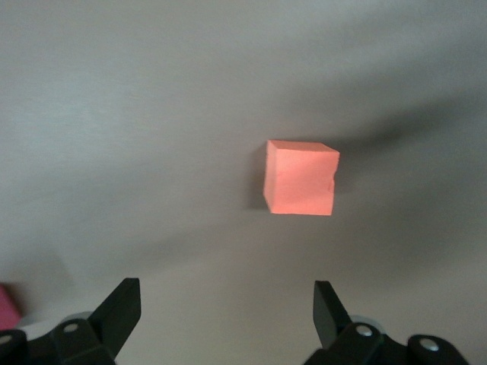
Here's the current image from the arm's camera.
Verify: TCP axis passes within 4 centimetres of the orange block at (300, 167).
no

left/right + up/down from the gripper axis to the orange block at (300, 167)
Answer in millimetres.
right 60 millimetres and up 69 millimetres

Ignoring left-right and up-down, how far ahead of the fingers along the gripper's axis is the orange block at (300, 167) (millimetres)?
approx. 113 millimetres

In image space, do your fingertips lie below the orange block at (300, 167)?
yes

